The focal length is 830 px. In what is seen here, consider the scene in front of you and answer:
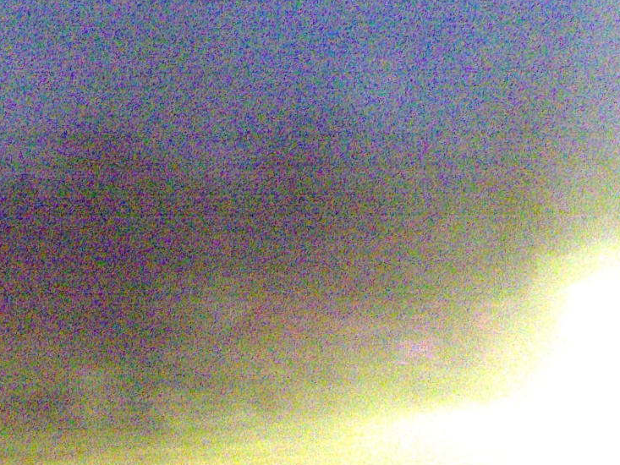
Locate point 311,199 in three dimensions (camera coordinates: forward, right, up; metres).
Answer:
(12.16, -0.01, 0.46)

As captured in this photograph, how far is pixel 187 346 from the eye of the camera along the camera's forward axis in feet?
34.4

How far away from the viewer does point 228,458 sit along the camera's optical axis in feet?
23.7

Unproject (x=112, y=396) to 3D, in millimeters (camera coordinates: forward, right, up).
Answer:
(9003, -2202, -1750)

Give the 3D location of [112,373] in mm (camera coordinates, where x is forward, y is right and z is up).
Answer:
(9502, -2322, -1589)

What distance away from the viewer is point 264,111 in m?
13.1

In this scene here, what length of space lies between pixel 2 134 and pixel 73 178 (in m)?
1.15

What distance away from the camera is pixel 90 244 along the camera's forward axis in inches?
397

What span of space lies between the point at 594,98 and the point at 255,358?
9.16 meters

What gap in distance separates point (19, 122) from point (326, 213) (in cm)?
458

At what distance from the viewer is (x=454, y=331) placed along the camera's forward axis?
13824mm

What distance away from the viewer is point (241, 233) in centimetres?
1136

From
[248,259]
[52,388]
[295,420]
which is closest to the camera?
[52,388]

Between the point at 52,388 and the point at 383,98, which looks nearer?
the point at 52,388

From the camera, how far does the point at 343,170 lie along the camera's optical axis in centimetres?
1274

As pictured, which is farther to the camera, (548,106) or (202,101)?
(548,106)

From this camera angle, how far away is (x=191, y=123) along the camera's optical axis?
437 inches

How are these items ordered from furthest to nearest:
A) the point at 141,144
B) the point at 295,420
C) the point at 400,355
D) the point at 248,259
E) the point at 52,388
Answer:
1. the point at 400,355
2. the point at 248,259
3. the point at 141,144
4. the point at 295,420
5. the point at 52,388

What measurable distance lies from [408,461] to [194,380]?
3.45 m

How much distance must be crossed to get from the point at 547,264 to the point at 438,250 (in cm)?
294

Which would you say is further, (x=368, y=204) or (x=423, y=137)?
(x=423, y=137)

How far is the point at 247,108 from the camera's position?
11910mm

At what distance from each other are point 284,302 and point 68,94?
4184mm
